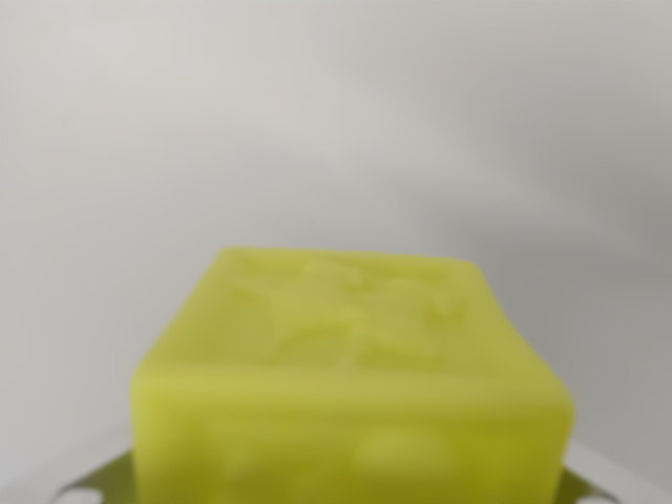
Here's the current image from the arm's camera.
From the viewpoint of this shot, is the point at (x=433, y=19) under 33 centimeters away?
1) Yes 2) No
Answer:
1
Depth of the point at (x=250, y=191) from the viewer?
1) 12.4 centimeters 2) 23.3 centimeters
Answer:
2
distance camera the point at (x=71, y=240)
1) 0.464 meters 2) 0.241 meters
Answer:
2
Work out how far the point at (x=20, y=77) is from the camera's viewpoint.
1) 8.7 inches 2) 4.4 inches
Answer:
1
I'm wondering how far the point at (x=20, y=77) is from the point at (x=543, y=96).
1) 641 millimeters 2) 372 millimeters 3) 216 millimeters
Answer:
3
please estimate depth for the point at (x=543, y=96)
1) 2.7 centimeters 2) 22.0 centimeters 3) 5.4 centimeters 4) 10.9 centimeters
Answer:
2
